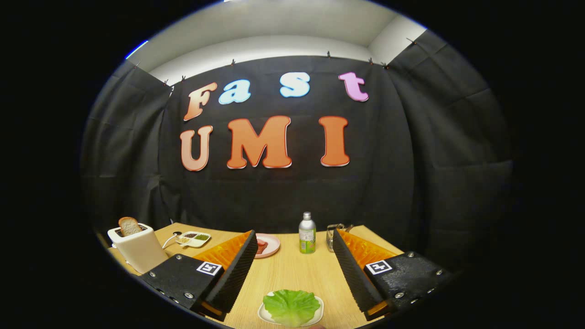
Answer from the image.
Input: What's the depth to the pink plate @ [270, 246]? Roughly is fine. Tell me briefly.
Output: Somewhere near 513 mm.
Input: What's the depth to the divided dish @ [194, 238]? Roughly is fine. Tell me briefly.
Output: Somewhere near 490 mm.
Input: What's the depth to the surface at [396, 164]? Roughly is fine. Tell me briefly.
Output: Somewhere near 669 mm.
